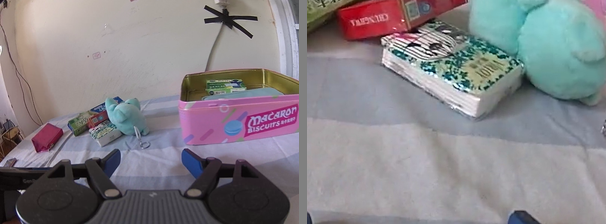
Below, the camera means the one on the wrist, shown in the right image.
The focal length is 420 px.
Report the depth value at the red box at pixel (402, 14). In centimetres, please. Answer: From the lens, the red box at pixel (402, 14) is about 25.1 cm away.
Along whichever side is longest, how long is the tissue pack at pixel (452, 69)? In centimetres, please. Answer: The actual length of the tissue pack at pixel (452, 69) is close to 7.8 cm.
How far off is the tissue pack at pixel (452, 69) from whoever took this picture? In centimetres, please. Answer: The distance between the lens and the tissue pack at pixel (452, 69) is 23.2 cm.
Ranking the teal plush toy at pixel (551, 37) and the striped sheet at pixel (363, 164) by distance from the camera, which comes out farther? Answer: In terms of distance to the camera, between the teal plush toy at pixel (551, 37) and the striped sheet at pixel (363, 164) the larger belongs to the teal plush toy.
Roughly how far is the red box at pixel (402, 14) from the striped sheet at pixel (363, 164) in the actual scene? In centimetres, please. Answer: The distance of the red box at pixel (402, 14) from the striped sheet at pixel (363, 164) is about 10.4 cm.
